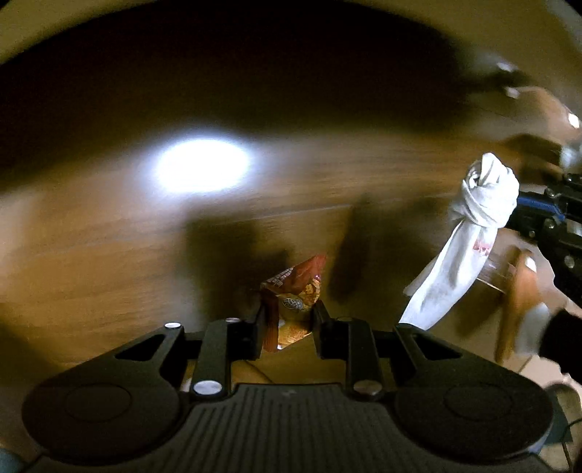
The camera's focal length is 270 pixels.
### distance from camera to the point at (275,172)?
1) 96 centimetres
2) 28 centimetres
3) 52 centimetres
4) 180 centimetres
2) 28 centimetres

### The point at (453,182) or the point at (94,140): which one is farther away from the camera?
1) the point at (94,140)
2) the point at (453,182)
2) the point at (453,182)

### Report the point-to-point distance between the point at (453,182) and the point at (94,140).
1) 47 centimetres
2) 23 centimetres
1) 47 centimetres

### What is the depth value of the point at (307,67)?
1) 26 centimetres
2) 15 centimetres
1) 26 centimetres

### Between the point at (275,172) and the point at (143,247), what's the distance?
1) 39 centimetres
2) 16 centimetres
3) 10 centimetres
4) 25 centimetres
2) 16 centimetres

